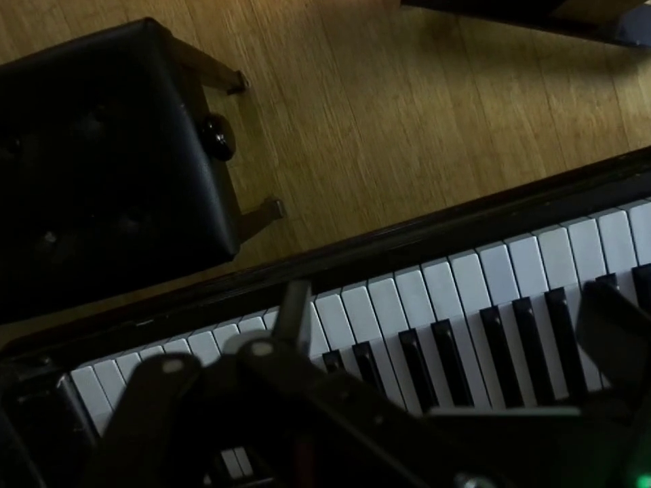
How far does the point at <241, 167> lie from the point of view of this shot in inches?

46.4 inches.

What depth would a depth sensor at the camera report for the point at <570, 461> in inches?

3.2 inches.

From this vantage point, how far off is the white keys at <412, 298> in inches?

16.2 inches.

